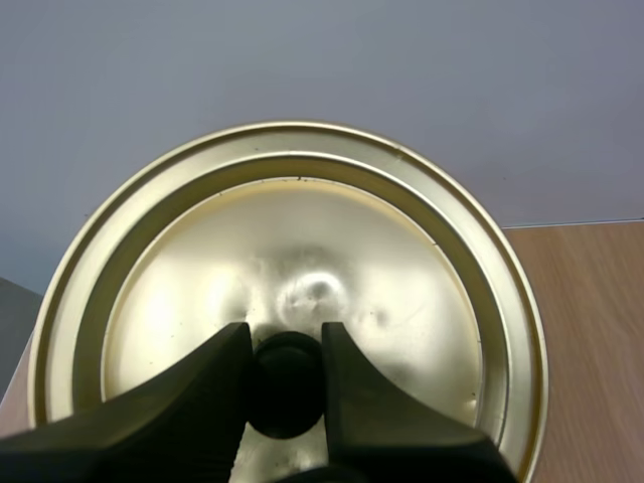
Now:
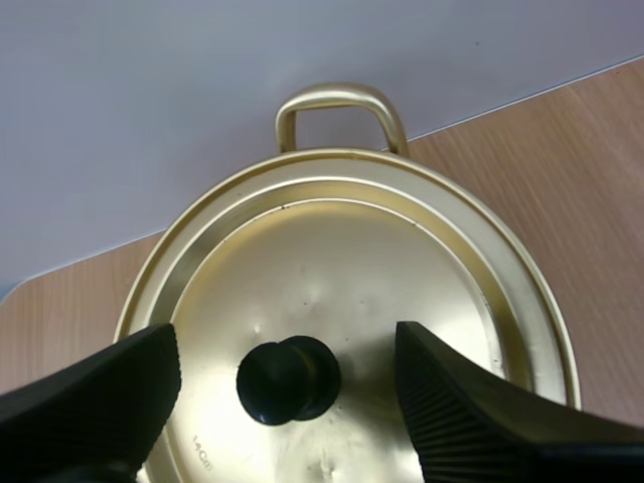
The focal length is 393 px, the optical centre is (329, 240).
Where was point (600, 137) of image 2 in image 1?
[576, 267]
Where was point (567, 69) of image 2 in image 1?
[560, 215]
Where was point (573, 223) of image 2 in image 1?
[546, 321]
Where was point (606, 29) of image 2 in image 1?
[589, 196]
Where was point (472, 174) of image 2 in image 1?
hidden
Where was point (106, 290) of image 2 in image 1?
hidden
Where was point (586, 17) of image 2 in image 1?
[576, 184]
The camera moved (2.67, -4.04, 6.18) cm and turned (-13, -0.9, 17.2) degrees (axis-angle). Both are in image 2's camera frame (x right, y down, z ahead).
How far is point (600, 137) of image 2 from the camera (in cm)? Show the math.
Same point in image 1: (576, 267)
Lens distortion: small
Without the rotation = (576, 267) rotated by (13, 0.9, -17.2) degrees = (576, 99)
Parallax in y = 99 - 137 = -38 px
Pixels from centre = 99 - 240 = -141 px
Depth = (focal length * move down - pixels from centre * move ahead) / parallax = (393 * (-4.04) - (-141) * 6.18) / (-38) = (-1587.72 - (-871.38)) / (-38) = -716.34 / (-38) = 18.9 cm
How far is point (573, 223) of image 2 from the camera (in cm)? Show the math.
Same point in image 1: (546, 321)
Lens distortion: small
Without the rotation = (546, 321) rotated by (13, 0.9, -17.2) degrees = (555, 164)
Parallax in y = 164 - 223 = -59 px
Pixels from centre = 164 - 240 = -76 px
Depth = (focal length * move down - pixels from centre * move ahead) / parallax = (393 * (-4.04) - (-76) * 6.18) / (-59) = (-1587.72 - (-469.68)) / (-59) = -1118.04 / (-59) = 18.9 cm
